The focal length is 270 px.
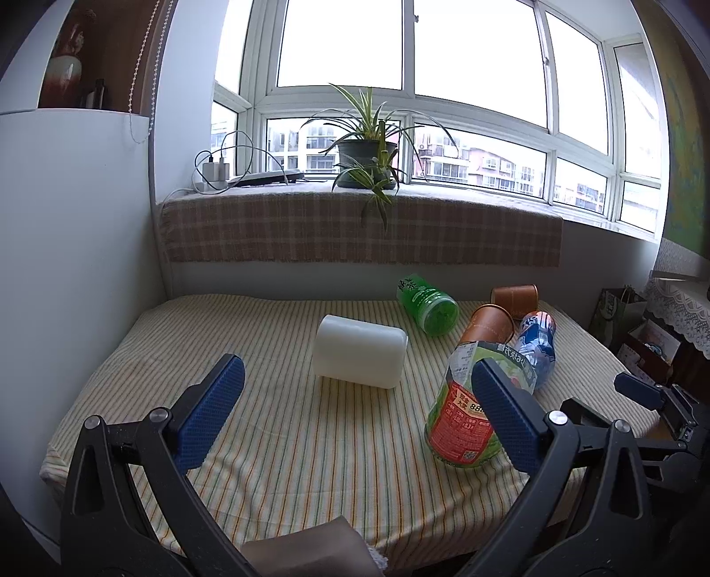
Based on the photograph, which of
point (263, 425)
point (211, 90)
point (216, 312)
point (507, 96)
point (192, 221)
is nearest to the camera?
point (263, 425)

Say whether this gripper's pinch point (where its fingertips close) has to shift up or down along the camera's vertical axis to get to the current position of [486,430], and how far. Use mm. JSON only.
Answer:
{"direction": "down", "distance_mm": 80}

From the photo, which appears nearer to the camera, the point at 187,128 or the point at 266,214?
the point at 266,214

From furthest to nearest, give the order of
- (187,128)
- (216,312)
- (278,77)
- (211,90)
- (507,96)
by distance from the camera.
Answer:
(507,96), (278,77), (211,90), (187,128), (216,312)

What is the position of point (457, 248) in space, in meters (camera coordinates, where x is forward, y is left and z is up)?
(0.529, -0.208, 0.068)

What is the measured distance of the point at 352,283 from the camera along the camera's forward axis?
1.785 ft

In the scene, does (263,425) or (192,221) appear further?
(192,221)

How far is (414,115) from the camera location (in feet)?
3.55

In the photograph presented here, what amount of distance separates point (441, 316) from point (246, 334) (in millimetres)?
296

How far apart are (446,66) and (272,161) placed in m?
1.00

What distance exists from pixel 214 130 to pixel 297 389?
961 millimetres

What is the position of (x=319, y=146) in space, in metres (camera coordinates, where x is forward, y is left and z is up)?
(1.186, 0.174, 0.645)

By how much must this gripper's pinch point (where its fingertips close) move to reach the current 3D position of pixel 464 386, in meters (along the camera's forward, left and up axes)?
(0.047, -0.079, -0.042)

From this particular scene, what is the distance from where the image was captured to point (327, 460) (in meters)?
0.21

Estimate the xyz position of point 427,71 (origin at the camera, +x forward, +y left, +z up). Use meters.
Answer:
(1.015, -0.351, 1.027)

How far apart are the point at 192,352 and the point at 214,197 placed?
0.30 metres

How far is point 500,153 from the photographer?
120.5cm

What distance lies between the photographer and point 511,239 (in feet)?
1.74

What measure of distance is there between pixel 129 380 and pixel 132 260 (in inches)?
10.62

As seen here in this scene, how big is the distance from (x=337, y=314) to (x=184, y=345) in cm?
25.5

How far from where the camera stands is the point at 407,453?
0.22 metres

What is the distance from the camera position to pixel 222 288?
1.738 feet

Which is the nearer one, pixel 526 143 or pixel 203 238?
pixel 203 238

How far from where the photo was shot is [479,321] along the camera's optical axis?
33.8 centimetres

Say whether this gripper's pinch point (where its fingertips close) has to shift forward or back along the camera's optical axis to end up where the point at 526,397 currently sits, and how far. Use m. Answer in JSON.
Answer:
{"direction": "back", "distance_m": 0.054}

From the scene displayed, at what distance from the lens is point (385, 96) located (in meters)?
1.04

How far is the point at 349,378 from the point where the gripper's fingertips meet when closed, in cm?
17.3
